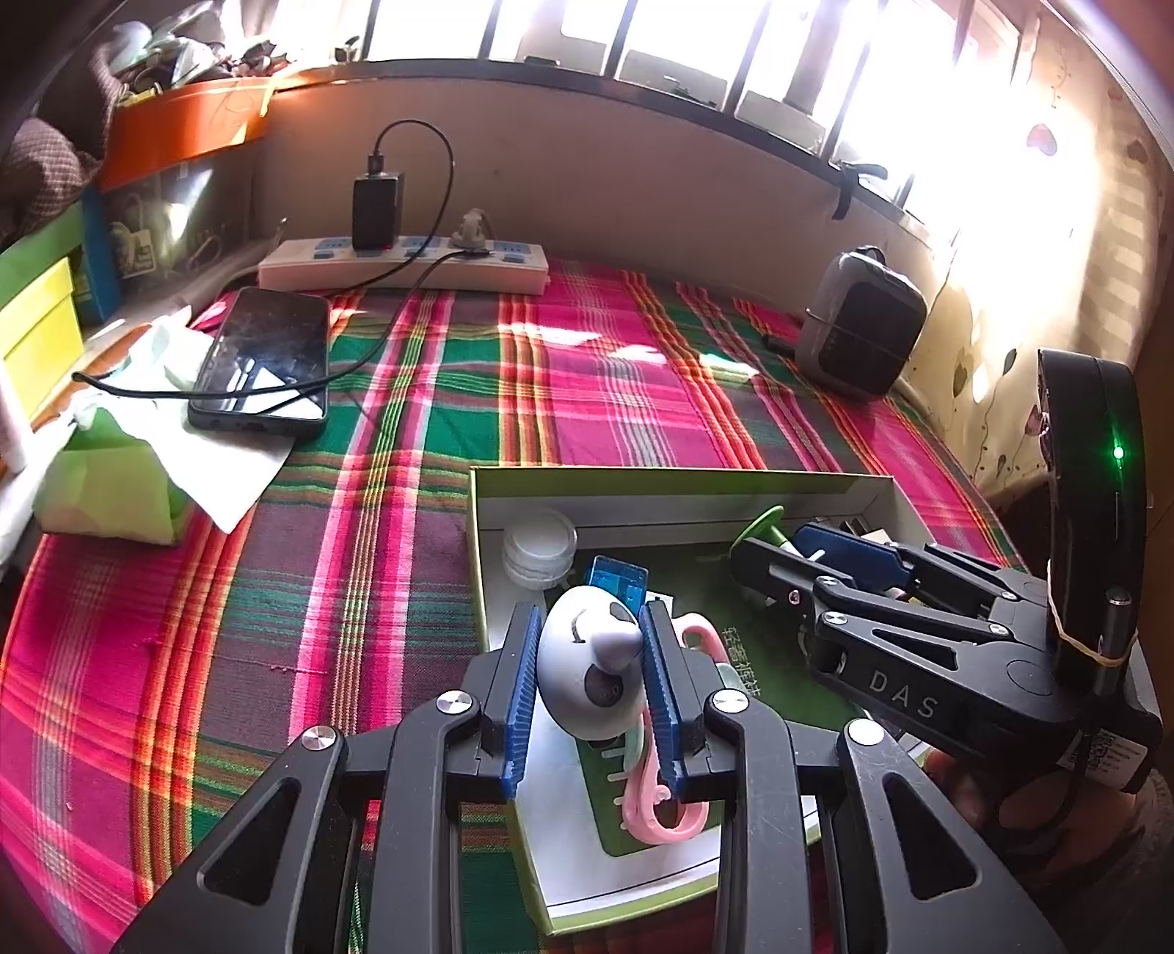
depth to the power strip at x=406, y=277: 31.1 cm.
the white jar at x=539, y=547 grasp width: 2.6 cm.
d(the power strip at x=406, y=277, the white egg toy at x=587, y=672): 33.4 cm.
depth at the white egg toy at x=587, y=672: 10.6 cm.
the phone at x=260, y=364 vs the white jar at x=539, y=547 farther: The phone.
